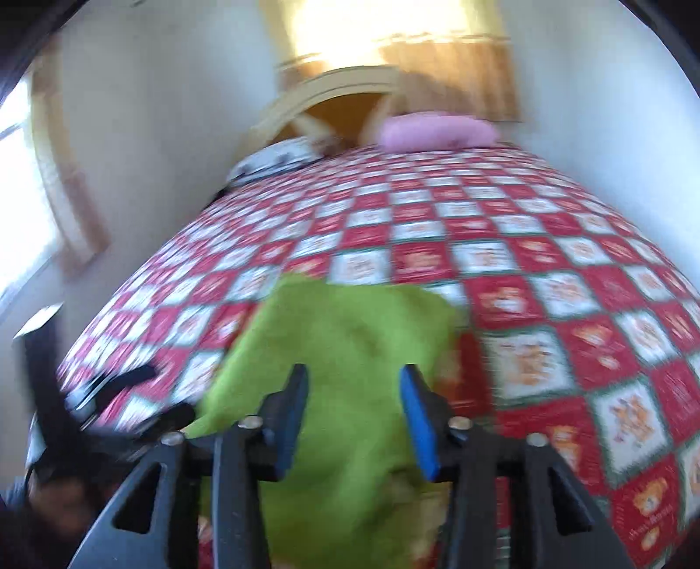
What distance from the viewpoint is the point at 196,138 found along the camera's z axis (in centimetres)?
154.8

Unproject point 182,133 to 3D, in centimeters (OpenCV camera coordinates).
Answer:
(-135.0, -133.8, 151.1)

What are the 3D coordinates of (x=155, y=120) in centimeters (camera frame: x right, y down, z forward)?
(-158.0, -146.1, 135.0)

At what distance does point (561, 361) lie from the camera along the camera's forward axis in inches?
7.79

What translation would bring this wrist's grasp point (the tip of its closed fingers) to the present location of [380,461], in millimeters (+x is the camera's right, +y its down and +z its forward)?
(17, 66, 21)

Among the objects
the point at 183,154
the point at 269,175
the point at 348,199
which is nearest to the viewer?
the point at 348,199

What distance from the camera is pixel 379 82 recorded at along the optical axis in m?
1.181

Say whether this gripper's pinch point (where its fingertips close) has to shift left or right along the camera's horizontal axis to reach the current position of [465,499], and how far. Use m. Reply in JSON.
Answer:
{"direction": "right", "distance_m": 0.023}

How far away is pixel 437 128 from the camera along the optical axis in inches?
37.39

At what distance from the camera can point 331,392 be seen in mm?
205

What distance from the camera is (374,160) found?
1.027m

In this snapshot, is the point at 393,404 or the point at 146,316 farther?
the point at 146,316

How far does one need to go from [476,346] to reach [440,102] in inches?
62.31

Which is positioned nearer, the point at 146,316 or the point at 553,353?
the point at 553,353

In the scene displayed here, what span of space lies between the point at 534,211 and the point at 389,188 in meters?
0.377

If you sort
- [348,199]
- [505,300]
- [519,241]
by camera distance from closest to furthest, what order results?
[505,300], [519,241], [348,199]

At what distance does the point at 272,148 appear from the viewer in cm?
128.9

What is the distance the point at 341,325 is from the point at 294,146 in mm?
1325

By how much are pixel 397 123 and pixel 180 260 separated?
1.124 meters

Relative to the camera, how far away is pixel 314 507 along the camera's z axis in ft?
0.421

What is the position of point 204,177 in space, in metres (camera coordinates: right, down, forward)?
(-1.175, -0.988, 1.752)

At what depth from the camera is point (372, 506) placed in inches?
4.96

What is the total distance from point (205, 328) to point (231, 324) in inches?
2.02

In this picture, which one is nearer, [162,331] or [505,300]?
[505,300]

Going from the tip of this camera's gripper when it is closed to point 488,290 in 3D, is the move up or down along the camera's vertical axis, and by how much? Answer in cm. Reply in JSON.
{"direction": "up", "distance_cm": 5.0}

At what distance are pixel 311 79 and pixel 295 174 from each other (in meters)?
0.763

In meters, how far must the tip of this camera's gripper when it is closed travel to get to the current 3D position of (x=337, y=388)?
0.085
